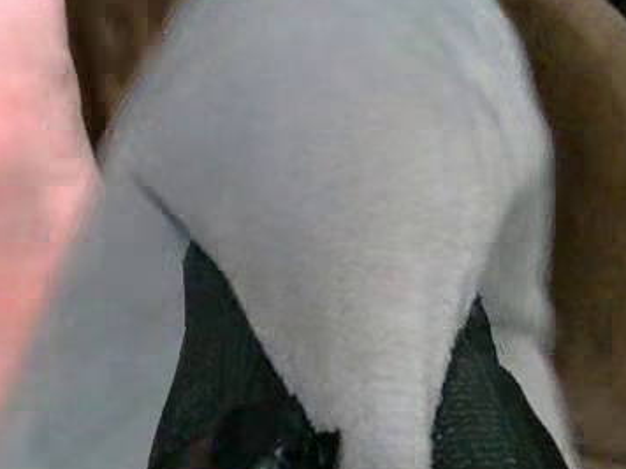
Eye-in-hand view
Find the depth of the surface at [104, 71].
58.7 centimetres
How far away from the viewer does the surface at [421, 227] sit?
6.3 centimetres
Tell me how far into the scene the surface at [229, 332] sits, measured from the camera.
6.5 centimetres
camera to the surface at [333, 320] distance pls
6.1 centimetres
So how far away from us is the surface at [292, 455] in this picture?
5.7 centimetres
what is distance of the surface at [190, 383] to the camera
6.3 centimetres
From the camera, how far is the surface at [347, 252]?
6.2 centimetres
